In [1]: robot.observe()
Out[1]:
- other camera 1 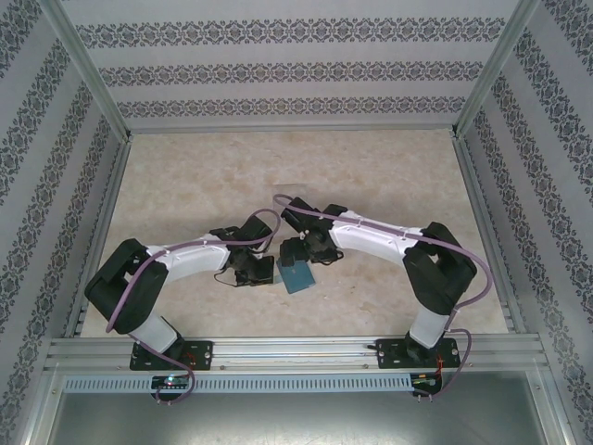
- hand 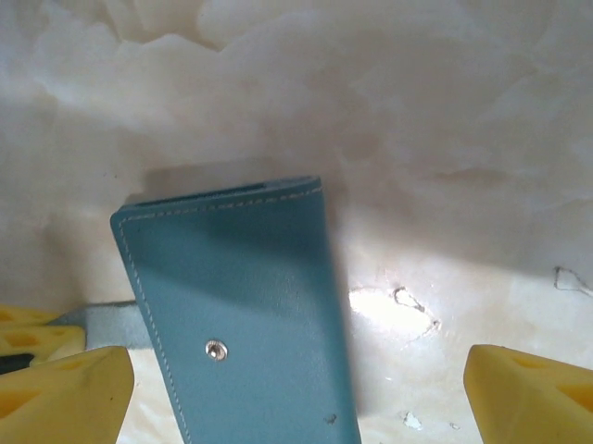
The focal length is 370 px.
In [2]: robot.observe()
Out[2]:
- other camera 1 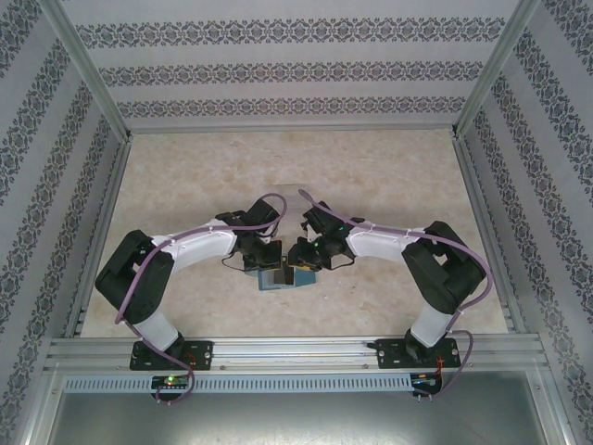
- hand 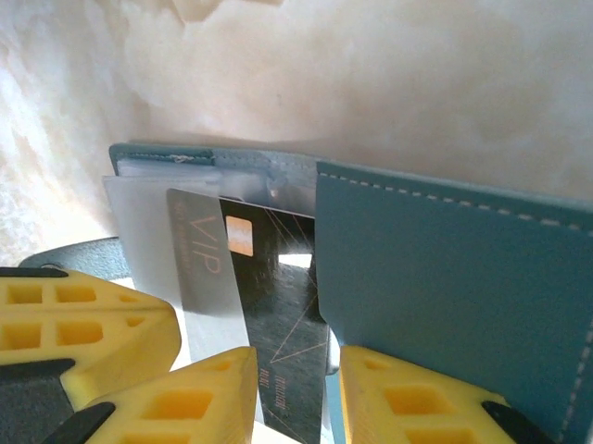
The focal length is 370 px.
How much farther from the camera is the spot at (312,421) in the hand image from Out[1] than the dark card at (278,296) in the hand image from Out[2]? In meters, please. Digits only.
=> 0.028
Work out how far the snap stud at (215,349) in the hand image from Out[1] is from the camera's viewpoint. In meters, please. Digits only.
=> 0.126
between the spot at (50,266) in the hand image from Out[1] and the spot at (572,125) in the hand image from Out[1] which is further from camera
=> spot at (50,266) in the hand image from Out[1]
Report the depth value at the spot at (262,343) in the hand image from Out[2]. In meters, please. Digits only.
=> 0.115
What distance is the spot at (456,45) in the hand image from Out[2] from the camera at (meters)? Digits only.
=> 0.066
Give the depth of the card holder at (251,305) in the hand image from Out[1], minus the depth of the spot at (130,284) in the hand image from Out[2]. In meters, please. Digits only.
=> -0.065
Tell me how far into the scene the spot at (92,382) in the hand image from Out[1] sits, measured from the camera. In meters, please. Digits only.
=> 0.077
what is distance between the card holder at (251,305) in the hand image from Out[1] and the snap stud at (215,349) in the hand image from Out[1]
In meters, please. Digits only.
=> 0.023
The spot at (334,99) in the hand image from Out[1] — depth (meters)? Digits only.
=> 0.115
